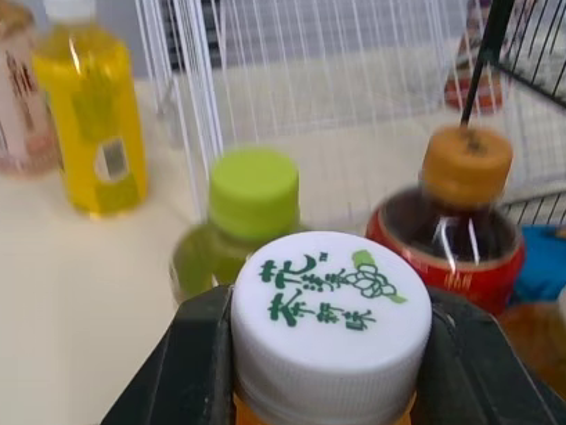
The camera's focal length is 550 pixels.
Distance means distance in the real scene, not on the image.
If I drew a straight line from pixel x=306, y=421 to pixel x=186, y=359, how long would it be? 0.8 inches
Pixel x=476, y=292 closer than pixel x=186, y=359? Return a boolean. False
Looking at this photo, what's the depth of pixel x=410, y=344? 3.0 inches
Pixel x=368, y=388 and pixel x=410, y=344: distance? 0.3 inches
